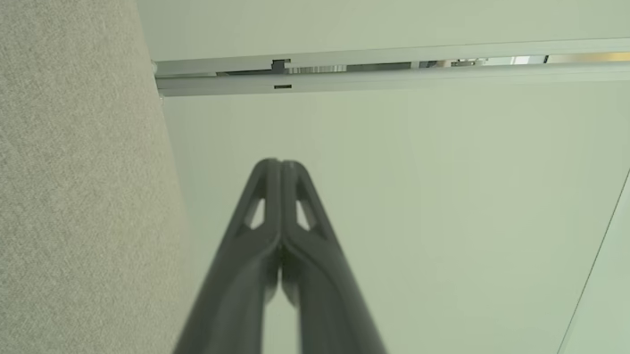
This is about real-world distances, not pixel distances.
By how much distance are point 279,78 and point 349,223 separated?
39.7 cm

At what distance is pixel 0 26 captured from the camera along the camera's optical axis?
18.9 centimetres

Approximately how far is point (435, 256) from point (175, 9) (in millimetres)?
831

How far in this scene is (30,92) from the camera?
21.2 cm

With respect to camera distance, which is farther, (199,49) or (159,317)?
(199,49)

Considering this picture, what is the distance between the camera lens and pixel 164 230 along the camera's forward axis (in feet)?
1.423

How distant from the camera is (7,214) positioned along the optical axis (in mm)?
198

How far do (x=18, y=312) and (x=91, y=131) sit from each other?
123 millimetres

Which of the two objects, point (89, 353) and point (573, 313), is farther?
point (573, 313)

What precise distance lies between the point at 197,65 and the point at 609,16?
2.443ft

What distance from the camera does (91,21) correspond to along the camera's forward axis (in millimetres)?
278

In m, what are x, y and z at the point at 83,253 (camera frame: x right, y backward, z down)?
(-0.150, -0.269, 0.050)

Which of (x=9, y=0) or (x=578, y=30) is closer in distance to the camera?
(x=9, y=0)

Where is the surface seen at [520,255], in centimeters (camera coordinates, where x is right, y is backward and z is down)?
(50.0, -113.3, 19.0)

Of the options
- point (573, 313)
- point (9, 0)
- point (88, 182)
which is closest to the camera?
point (9, 0)

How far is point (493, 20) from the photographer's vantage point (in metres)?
0.788

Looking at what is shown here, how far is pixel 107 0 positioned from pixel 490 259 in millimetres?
1072

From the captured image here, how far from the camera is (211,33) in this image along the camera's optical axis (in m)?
0.776

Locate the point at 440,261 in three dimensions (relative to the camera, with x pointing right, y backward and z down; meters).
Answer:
(0.309, -1.136, 0.209)

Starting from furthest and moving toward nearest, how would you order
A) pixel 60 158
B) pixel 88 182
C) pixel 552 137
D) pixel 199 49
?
pixel 552 137, pixel 199 49, pixel 88 182, pixel 60 158

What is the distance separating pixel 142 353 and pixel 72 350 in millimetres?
116

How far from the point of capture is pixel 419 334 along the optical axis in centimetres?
130.5

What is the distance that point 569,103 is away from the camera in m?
0.896
